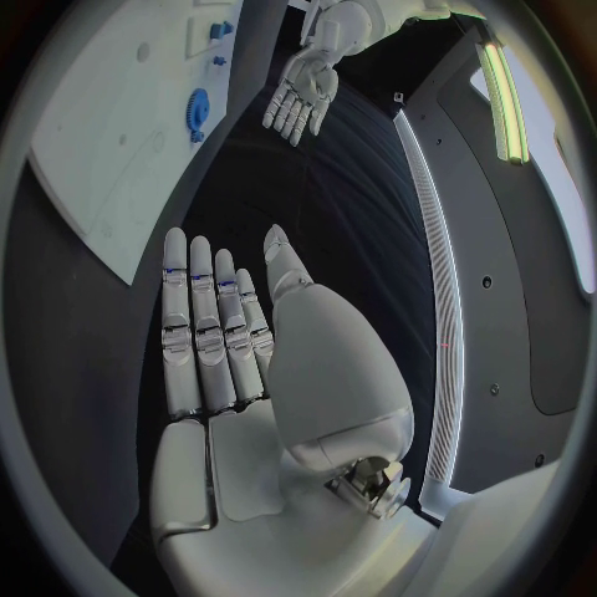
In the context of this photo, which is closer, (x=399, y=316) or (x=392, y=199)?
(x=399, y=316)

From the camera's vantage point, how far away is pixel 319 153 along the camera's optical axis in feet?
2.99

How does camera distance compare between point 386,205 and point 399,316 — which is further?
point 386,205

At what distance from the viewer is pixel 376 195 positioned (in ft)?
3.48

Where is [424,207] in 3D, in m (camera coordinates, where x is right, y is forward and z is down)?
(1.376, 1.351, -0.763)

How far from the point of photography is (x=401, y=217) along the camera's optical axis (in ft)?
3.77

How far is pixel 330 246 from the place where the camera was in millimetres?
772

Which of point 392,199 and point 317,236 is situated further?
point 392,199

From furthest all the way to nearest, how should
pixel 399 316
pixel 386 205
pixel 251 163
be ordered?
1. pixel 386 205
2. pixel 399 316
3. pixel 251 163

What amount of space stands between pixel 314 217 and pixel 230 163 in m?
0.44

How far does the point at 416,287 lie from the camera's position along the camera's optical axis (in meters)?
1.03

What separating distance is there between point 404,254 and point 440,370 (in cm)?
77.8

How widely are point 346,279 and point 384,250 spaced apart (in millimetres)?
403

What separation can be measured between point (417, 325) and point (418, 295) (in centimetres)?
19.0

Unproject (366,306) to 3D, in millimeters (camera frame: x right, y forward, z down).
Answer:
(361, 792, 35)

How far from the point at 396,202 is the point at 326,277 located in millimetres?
1022

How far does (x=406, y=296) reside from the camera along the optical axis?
95.3cm

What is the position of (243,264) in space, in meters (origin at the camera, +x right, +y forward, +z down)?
(-0.173, 0.560, -0.092)

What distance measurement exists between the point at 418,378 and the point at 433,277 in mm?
739

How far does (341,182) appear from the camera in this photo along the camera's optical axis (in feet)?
3.04

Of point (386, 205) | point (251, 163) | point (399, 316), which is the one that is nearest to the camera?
point (251, 163)

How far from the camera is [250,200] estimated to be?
63.7cm

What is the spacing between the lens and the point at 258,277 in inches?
22.96
